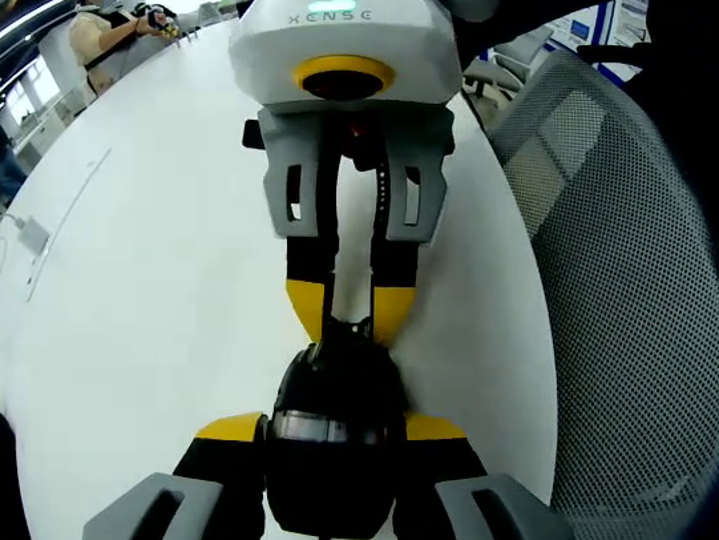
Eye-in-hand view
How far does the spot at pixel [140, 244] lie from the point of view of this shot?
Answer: approx. 209 millimeters
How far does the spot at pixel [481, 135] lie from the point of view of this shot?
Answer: approx. 287 millimeters
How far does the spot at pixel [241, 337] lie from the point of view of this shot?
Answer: approx. 172 millimeters
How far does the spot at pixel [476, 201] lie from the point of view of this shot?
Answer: approx. 235 millimeters
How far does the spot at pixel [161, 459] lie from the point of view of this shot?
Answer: approx. 121 millimeters
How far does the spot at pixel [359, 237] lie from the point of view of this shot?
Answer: approx. 215 millimeters
